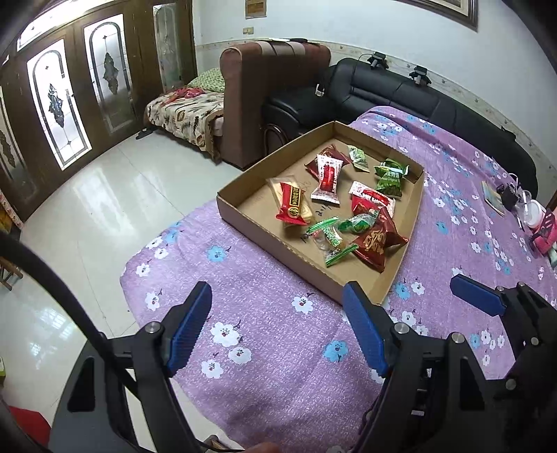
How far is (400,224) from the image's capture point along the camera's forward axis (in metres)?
0.27

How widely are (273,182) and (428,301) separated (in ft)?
0.84

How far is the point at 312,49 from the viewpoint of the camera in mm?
1138

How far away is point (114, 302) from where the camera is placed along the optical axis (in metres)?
0.89

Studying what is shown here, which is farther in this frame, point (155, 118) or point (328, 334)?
point (155, 118)

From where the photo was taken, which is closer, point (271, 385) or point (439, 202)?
point (271, 385)

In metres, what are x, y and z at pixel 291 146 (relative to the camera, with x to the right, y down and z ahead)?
(0.022, -0.126, 0.308)

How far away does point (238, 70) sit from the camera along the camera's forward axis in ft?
3.05

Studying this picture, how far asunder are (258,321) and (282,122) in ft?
4.20

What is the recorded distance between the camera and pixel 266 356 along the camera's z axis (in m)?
0.16

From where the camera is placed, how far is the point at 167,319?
7.6 centimetres

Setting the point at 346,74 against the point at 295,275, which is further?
the point at 346,74

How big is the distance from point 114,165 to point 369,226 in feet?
8.03

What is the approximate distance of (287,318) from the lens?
0.19 m

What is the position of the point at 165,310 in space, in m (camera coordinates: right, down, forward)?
(-0.109, 0.079, 0.180)

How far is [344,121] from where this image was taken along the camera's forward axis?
1345 mm

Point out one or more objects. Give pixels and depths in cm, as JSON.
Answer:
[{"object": "shallow cardboard tray", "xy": [244, 216], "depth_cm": 21.3}, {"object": "brown armchair", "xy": [273, 87], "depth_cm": 117.3}, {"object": "dark red pouch", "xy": [376, 242], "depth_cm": 21.6}, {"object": "black sofa", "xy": [418, 101], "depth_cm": 98.9}]

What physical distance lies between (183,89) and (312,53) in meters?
1.50
